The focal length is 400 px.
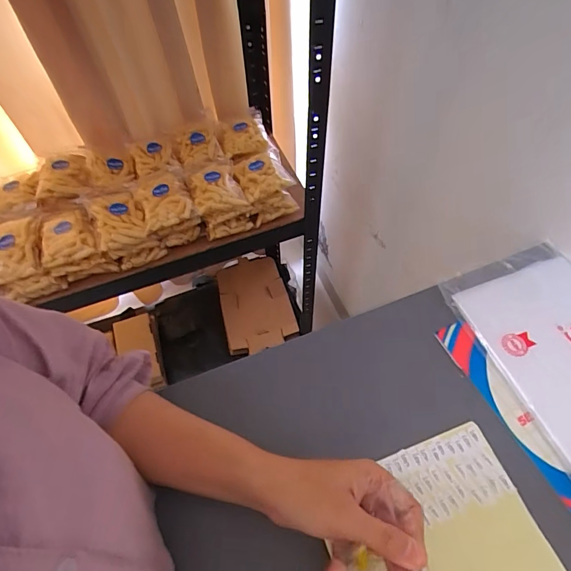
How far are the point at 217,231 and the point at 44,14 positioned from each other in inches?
17.65

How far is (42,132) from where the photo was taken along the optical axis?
776 mm

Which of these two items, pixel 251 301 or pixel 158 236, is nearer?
pixel 158 236

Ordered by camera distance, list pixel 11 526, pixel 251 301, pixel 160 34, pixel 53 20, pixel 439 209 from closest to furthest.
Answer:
pixel 11 526
pixel 53 20
pixel 160 34
pixel 439 209
pixel 251 301

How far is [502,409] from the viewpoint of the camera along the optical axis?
14.76 inches

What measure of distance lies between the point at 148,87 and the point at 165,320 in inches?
27.54

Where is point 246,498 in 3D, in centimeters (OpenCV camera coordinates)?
(-2.7, 14.5, 27.4)

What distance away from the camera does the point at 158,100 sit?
844mm

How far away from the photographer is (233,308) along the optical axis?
1.31 metres

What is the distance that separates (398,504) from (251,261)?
1171 mm

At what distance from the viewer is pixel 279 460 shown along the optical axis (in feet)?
0.92

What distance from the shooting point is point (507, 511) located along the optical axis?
326 mm

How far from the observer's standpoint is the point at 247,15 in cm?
78.1

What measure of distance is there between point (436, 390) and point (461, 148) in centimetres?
69.8

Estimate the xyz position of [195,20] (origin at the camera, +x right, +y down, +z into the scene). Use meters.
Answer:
(-0.175, -0.515, 0.782)

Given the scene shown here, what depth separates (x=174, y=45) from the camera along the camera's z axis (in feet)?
2.64

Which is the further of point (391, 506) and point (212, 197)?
point (212, 197)

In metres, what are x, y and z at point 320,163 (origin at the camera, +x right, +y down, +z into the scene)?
(0.059, -0.208, 0.686)

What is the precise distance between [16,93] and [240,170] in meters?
0.42

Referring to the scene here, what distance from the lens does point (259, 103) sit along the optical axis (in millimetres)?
923

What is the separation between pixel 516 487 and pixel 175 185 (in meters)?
0.65

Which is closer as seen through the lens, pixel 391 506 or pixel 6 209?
pixel 391 506

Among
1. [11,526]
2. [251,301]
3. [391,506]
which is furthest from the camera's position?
[251,301]
